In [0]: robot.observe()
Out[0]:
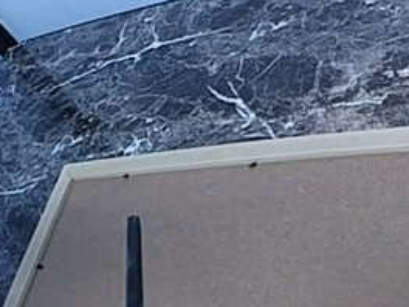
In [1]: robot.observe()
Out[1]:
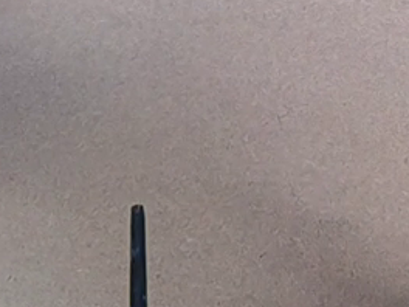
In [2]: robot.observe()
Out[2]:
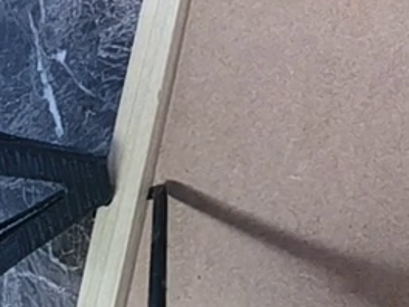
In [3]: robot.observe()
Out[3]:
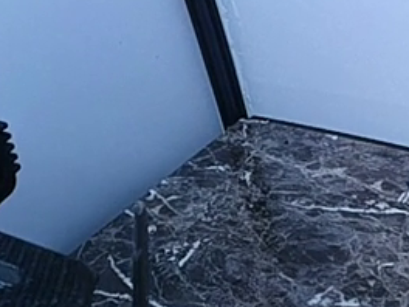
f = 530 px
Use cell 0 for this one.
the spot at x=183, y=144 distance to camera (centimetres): 48.5
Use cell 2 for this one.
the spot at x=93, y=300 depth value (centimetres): 19.2
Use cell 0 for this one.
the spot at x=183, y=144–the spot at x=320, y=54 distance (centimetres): 15.1
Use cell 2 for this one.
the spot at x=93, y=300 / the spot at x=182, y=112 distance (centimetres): 7.8
